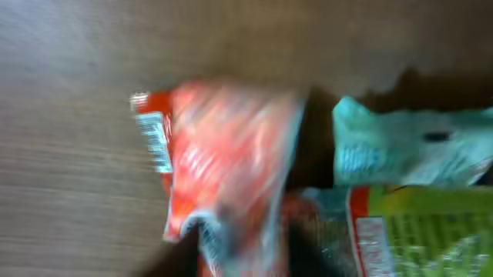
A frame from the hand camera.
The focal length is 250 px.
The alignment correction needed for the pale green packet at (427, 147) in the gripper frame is 8.2 cm to the right and 2.1 cm up.
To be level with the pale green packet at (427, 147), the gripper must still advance 2.8 cm.
